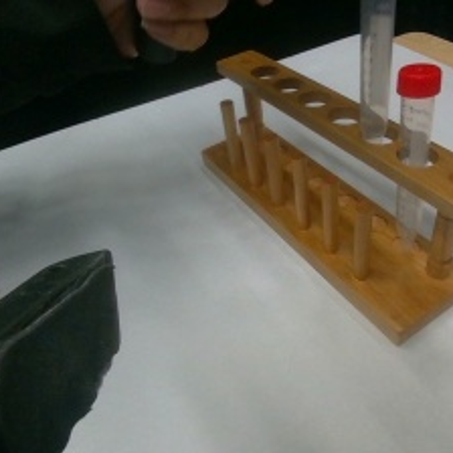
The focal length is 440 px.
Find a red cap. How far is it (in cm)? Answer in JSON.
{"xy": [419, 75], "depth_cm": 20.8}
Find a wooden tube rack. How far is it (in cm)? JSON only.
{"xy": [401, 282], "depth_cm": 27.0}
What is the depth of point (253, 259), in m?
0.31
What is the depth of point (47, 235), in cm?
34.6
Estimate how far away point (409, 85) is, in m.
0.21
